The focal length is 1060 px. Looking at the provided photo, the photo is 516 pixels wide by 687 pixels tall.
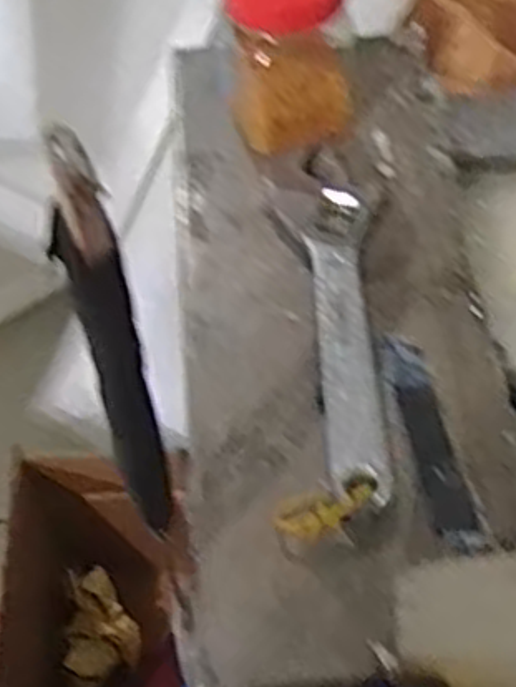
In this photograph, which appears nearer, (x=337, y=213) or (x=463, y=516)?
(x=463, y=516)

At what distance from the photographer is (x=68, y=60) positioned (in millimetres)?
1055

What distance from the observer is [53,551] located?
0.969 metres

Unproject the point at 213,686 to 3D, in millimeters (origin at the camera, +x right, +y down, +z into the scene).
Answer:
(-16, 118, 355)

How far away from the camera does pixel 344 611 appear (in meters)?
0.370

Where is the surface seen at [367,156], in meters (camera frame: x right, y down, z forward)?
(0.052, -0.085, 0.511)

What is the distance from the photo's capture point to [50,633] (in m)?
0.992

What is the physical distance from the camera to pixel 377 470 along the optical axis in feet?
1.294

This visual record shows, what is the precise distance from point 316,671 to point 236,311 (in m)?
0.166

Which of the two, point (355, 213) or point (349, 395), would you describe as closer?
point (349, 395)

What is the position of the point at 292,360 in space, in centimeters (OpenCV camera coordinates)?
(1.5, 0.8, 44.1)

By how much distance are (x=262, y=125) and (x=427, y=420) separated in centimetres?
17.2

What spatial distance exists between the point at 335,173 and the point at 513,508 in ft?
0.597

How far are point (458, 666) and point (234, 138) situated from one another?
286 millimetres

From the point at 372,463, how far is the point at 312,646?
0.241ft

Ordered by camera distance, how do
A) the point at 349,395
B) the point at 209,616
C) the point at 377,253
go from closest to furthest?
the point at 209,616 → the point at 349,395 → the point at 377,253

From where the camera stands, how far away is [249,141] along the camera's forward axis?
0.516m

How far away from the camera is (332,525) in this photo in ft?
1.258

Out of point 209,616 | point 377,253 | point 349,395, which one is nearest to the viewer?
point 209,616

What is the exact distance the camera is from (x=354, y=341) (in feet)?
1.439

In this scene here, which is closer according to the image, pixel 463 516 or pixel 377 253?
pixel 463 516

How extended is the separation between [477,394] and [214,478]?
4.39 inches

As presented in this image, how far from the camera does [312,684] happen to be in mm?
358
